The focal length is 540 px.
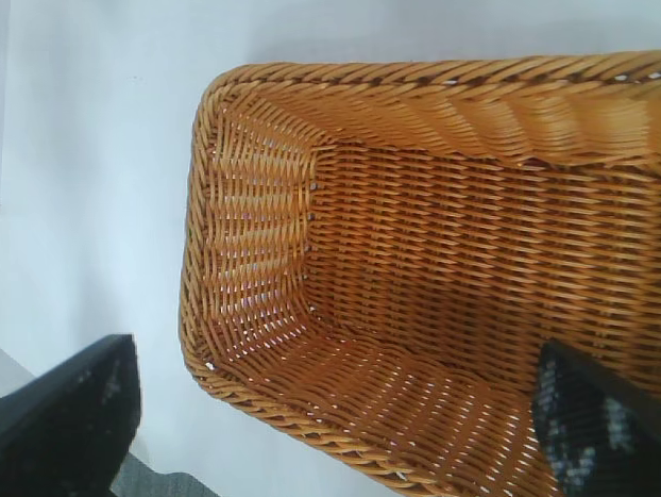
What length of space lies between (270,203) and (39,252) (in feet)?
1.277

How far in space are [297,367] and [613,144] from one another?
0.203 m

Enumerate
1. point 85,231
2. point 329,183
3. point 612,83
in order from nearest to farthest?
point 612,83 < point 329,183 < point 85,231

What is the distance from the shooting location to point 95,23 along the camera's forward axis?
0.510 meters

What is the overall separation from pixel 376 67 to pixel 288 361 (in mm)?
178

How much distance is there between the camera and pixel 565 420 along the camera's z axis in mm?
107

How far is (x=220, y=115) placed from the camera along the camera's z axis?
301mm

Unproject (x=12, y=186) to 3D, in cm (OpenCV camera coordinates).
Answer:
(-36.8, -7.2, 63.5)

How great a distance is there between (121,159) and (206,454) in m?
0.275

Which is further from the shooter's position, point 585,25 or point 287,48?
point 287,48

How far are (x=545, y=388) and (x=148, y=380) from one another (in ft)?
1.519

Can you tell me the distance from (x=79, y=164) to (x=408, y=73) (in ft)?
1.396

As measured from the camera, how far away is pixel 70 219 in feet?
1.854

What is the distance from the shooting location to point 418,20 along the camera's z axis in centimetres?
31.6

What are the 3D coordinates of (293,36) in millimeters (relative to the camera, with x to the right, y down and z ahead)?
(-25, -145, 369)

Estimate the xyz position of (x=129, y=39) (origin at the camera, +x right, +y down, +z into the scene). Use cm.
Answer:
(-17.7, -18.4, 48.0)

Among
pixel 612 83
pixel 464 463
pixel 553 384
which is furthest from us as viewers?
pixel 464 463

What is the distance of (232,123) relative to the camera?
1.008 feet

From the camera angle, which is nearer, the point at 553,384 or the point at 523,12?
the point at 553,384

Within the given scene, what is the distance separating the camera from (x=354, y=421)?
0.899 ft

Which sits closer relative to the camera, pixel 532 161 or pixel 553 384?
pixel 553 384

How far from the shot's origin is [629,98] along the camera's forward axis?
0.182 metres

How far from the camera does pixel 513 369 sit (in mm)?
287
